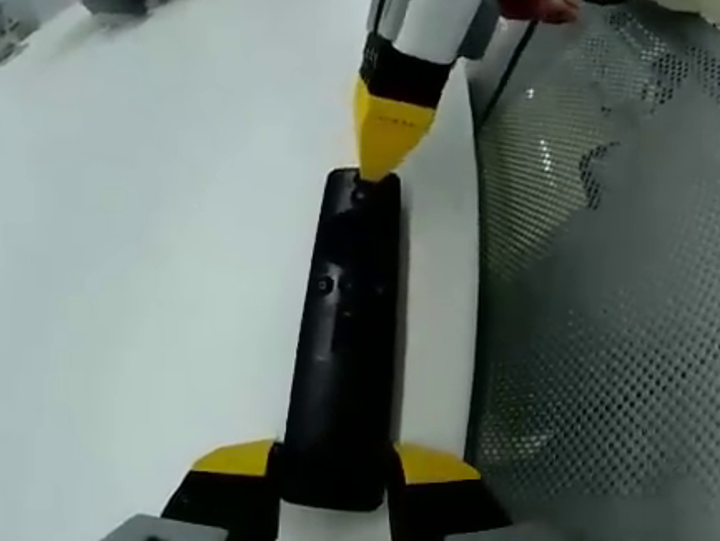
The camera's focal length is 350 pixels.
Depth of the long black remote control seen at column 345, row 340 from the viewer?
~121 millimetres.
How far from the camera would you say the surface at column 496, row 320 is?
~158 millimetres.
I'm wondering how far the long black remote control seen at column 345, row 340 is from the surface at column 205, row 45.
~328 millimetres.
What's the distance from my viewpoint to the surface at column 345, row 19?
~303 millimetres.
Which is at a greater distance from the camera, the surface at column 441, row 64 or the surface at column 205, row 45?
The surface at column 205, row 45.
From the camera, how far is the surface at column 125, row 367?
~133 millimetres.
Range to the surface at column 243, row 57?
~259 millimetres.
